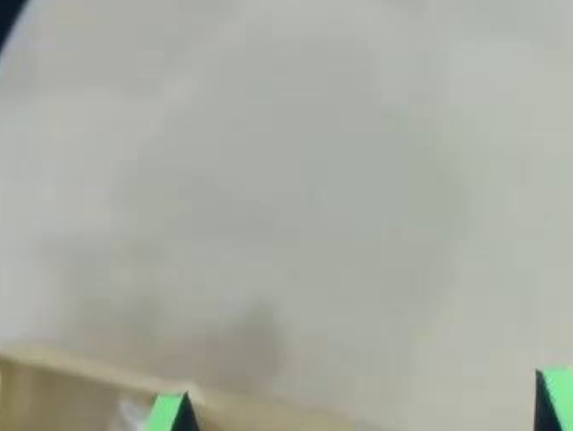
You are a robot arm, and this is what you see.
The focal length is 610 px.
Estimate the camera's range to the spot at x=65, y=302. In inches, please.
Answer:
16
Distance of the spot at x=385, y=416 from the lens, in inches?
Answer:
17
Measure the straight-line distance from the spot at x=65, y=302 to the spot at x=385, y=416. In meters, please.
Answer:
0.24
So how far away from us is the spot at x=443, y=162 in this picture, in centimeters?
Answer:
46
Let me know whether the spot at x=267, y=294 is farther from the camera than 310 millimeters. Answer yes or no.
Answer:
yes
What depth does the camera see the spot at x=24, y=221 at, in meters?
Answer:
0.41
